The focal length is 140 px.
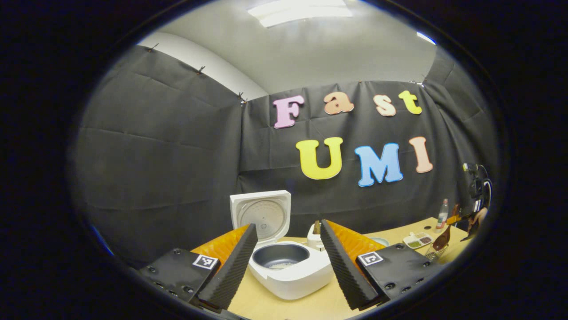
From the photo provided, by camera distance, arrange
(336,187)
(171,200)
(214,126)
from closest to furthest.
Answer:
(171,200) → (336,187) → (214,126)

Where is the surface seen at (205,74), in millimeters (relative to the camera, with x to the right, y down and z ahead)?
(-718, -895, 896)

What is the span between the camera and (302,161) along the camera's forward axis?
103.2 centimetres

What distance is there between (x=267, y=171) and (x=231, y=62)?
247.6 centimetres

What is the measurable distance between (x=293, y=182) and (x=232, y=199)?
24.89 inches

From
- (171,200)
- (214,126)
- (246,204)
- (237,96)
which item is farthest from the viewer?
(237,96)

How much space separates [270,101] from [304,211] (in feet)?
3.87

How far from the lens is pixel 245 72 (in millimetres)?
2215

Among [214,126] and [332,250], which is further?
[214,126]

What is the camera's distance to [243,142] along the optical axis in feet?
4.26

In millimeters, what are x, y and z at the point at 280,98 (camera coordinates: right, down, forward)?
(-38, -709, 1265)

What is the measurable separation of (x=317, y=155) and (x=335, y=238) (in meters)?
0.94

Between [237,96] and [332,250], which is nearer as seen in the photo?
[332,250]

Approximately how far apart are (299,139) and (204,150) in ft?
2.40

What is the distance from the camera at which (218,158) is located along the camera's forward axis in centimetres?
104.1

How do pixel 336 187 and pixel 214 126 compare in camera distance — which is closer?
pixel 336 187

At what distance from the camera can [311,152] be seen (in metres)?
1.02

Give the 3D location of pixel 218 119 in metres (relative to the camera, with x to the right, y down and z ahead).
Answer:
(-0.571, -0.415, 1.082)

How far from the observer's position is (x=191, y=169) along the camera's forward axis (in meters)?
0.79

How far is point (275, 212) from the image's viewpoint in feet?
1.80

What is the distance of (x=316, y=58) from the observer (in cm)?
173.7

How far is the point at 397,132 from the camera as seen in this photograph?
81.0 centimetres

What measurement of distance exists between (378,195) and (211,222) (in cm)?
120.8
